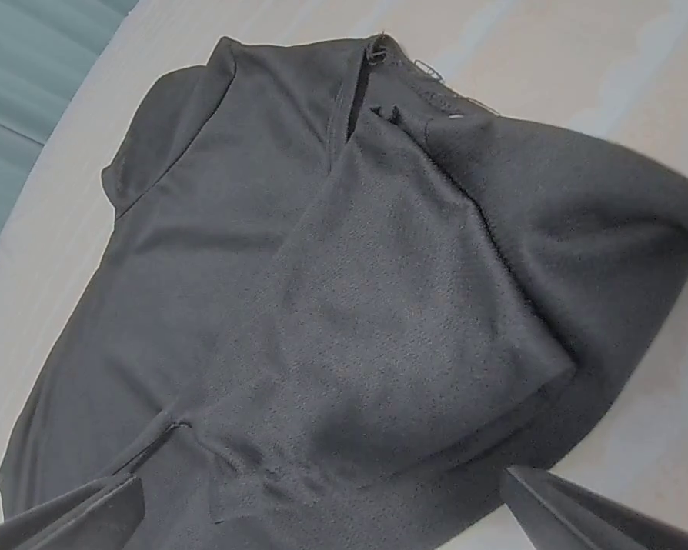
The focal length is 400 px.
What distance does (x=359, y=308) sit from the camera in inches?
5.79

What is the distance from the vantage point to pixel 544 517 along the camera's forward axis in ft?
0.234

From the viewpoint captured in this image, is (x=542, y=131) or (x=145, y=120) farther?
(x=145, y=120)

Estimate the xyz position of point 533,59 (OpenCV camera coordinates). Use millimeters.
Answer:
(80, -89, 147)

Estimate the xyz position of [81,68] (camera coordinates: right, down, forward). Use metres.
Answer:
(-0.937, -0.760, 1.173)

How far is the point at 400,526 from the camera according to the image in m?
0.117

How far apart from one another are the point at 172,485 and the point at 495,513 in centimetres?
16.3

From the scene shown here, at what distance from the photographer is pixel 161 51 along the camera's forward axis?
0.479 m

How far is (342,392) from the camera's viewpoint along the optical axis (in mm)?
135

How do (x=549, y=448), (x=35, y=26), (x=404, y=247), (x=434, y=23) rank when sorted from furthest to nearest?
(x=35, y=26)
(x=434, y=23)
(x=404, y=247)
(x=549, y=448)

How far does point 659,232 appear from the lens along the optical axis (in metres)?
0.091

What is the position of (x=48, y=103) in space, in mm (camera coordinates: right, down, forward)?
(-1089, -650, 1189)

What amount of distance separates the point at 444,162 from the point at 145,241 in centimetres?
23.3

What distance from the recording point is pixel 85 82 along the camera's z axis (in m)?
0.927

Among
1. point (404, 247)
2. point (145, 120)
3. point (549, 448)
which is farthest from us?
point (145, 120)

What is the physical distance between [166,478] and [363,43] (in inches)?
10.13

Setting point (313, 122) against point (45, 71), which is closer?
point (313, 122)

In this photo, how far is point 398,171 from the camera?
6.10 inches

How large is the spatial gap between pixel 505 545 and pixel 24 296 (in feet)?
2.468

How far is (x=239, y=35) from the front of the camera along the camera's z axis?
1.064ft

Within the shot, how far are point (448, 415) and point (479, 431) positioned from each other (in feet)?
0.035

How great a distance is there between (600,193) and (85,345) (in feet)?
1.179

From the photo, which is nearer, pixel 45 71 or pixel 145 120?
pixel 145 120
